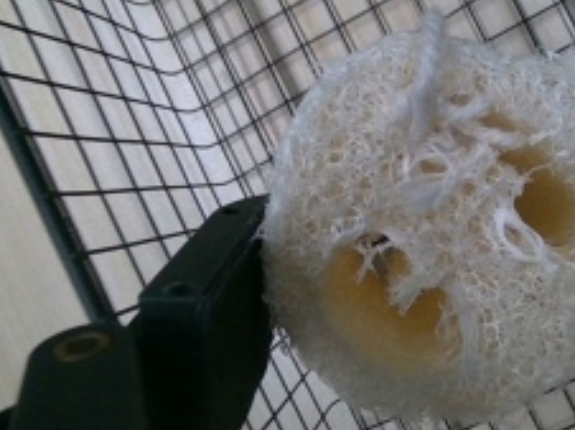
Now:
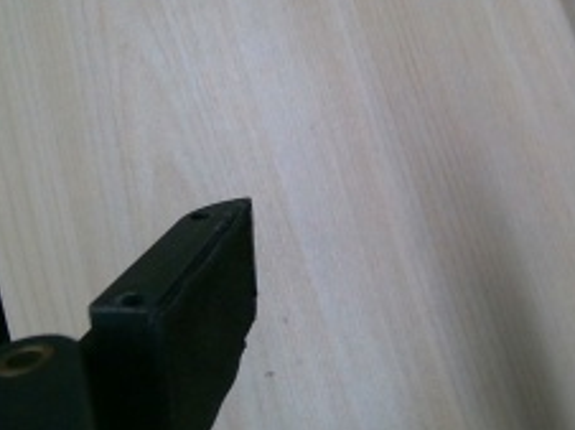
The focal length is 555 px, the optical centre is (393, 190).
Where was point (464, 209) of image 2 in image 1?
out of view
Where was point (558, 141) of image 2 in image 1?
hidden
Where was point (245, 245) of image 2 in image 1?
on the gripper
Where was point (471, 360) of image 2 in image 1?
out of view
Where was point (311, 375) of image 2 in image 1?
out of view
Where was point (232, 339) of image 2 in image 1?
on the gripper
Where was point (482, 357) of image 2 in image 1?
out of view
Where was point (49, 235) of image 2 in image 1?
out of view
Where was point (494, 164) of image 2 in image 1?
hidden
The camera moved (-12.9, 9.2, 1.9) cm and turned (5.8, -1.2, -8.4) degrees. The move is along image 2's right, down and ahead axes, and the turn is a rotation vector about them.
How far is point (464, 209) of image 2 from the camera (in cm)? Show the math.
Match in image 1: out of view, so can't triangulate
Estimated depth ≈ 16.6 cm
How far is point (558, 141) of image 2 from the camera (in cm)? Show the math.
Match in image 1: hidden, so can't triangulate
Estimated depth ≈ 16.4 cm
